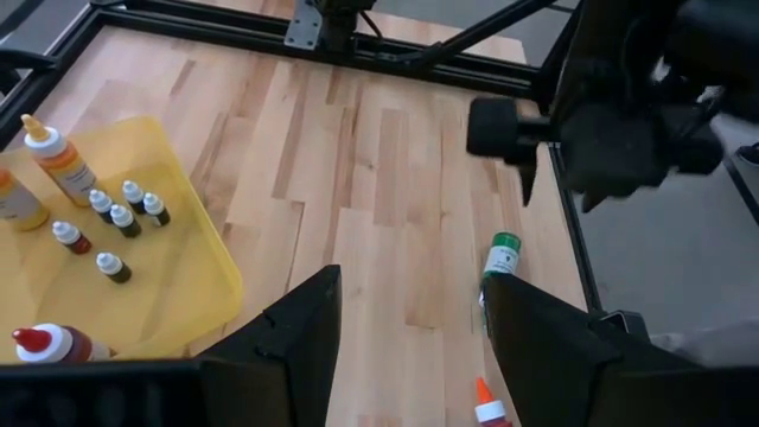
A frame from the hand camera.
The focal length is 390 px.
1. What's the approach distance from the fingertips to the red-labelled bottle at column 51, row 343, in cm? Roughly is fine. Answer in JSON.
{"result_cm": 13}
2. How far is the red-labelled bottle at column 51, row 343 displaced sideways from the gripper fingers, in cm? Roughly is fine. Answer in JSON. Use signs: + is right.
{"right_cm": -25}
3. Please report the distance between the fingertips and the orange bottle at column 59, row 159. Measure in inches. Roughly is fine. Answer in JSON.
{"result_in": 17}
